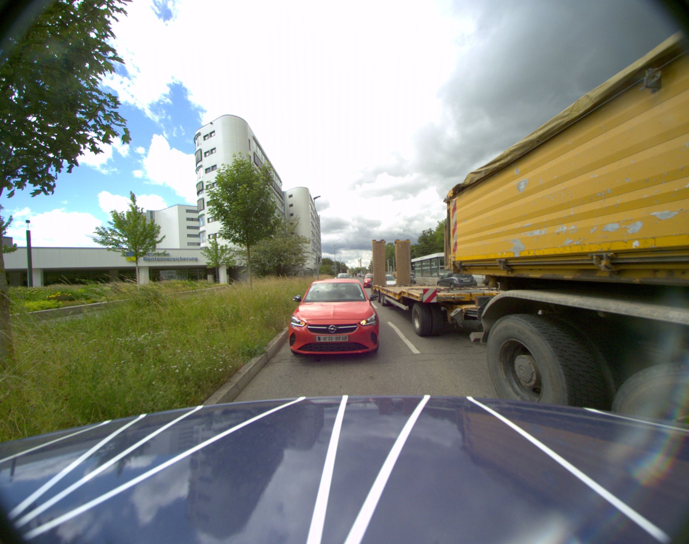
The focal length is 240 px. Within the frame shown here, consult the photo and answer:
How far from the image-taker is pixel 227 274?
3921cm

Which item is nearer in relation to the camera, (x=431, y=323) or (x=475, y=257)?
(x=475, y=257)

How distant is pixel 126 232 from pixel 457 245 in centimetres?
1891

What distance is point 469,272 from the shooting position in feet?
10.1

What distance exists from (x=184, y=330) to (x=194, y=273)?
1699 inches

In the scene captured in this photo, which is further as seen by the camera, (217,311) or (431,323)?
(217,311)

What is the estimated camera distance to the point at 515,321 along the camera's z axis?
2764mm

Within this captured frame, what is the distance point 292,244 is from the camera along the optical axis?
2007 centimetres

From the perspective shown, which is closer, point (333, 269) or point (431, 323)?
point (431, 323)

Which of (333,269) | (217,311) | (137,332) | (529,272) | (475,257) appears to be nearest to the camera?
(529,272)

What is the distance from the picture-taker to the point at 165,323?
576 cm

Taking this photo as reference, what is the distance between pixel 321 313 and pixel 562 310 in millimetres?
3462

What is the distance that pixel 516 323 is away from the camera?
278 centimetres

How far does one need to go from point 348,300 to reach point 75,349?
16.9ft

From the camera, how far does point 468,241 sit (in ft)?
9.92

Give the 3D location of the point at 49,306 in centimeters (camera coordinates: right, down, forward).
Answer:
(-1263, 137, 1032)

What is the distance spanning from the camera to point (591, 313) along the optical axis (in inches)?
79.7

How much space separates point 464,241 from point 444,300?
2.49m

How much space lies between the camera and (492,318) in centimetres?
263

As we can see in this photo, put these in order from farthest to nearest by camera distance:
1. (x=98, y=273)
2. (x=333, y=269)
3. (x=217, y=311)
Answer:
(x=333, y=269)
(x=98, y=273)
(x=217, y=311)

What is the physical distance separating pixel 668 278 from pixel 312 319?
12.9 ft

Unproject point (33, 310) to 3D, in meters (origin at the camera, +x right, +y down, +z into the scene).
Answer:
(-12.67, 1.45, 9.83)

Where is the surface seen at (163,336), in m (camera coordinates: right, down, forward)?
(-3.71, 1.26, 4.94)
